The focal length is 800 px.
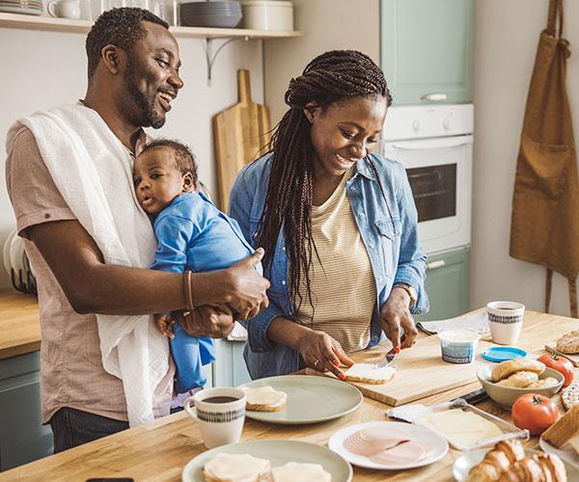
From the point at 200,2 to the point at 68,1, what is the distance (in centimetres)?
61

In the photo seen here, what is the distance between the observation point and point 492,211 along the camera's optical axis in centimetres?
386

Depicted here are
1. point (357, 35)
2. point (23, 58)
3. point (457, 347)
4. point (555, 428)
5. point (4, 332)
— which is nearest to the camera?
point (555, 428)

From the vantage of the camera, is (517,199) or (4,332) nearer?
(4,332)

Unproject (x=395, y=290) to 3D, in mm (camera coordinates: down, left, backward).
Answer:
(122, -259, -1965)

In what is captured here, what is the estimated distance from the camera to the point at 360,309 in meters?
1.91

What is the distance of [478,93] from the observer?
12.6 ft

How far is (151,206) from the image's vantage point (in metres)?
1.62

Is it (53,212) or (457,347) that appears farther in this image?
(457,347)

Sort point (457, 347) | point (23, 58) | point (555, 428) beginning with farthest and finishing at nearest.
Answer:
point (23, 58) → point (457, 347) → point (555, 428)

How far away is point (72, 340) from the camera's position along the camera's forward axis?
1.54 m

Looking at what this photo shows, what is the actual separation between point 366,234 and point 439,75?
185 cm

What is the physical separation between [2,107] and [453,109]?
76.6 inches

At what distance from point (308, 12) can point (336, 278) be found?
1949mm

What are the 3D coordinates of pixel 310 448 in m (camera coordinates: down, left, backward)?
(0.33, -0.03, -1.29)

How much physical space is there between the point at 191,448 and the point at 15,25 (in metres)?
1.90

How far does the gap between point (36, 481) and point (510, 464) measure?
723 millimetres

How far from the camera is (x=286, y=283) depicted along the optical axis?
1.88 meters

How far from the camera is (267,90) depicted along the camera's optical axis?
3.68 m

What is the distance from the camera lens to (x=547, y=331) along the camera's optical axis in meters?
2.04

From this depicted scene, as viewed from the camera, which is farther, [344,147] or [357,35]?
[357,35]

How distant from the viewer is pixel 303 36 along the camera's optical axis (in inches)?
138

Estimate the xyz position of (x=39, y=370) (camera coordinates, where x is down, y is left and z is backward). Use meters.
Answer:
(0.38, 0.74, -2.37)
